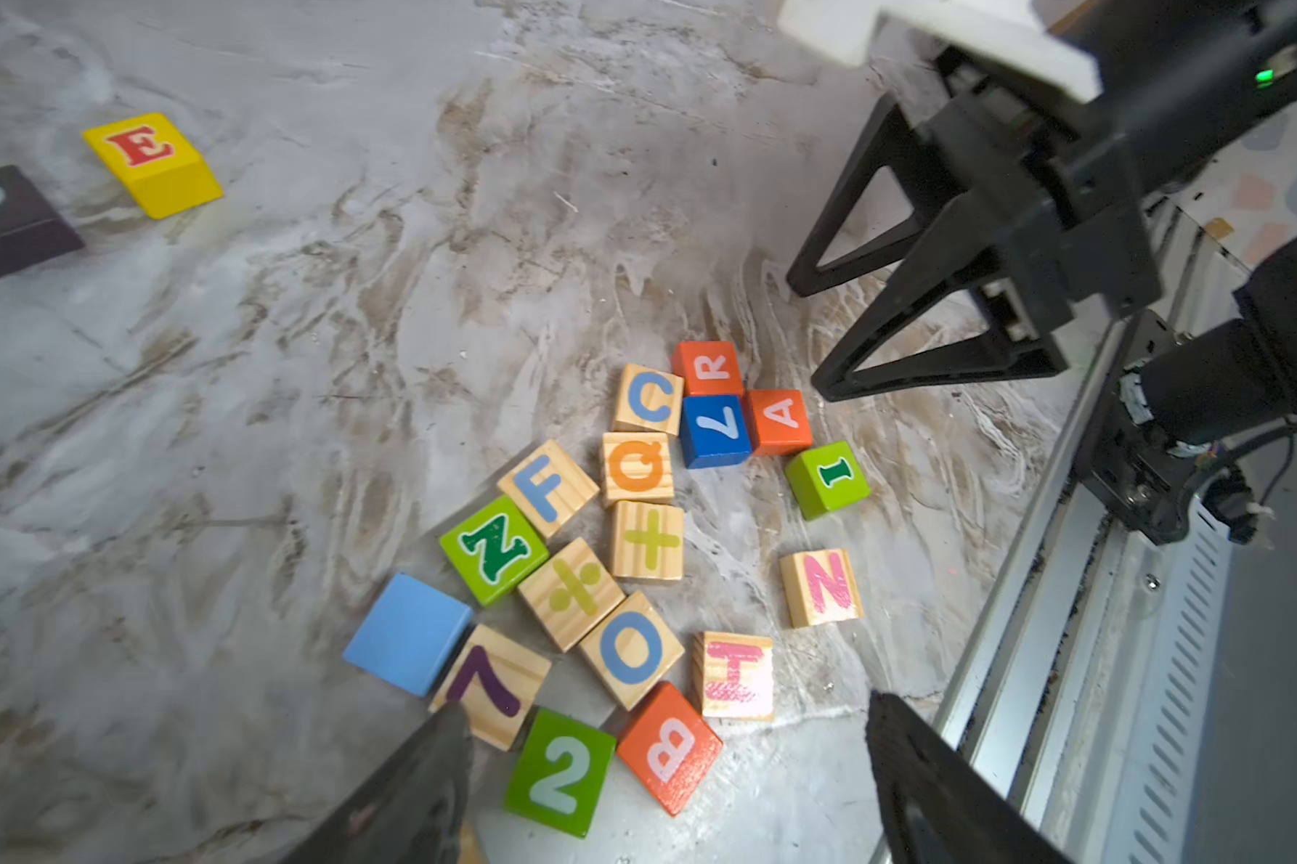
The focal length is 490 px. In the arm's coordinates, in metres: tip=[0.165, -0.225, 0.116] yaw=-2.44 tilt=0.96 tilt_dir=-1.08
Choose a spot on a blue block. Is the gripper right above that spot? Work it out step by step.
Blue block: pixel (400, 648)
Where the gripper would land: (594, 714)
Gap right in the picture ≈ -0.069 m
Gap up in the picture ≈ 0.019 m
Picture right, in the arm's axes = (cos(yaw), sin(yaw)) = (cos(-2.44), sin(-2.44)) = (-0.764, -0.645)
Picture up, in the arm's axes = (-sin(yaw), cos(yaw)) = (0.645, -0.764)
Move = gap right × picture right + gap up × picture up = -0.069 × (-0.764, -0.645) + 0.019 × (0.645, -0.764) = (0.065, 0.030) m
Goal = tip + move = (0.165, -0.225) + (0.065, 0.030) = (0.230, -0.195) m
Length of the move = √(0.065² + 0.030²) = 0.072 m
Lined up (within 0.02 m)? 0.072 ≥ 0.02, so no
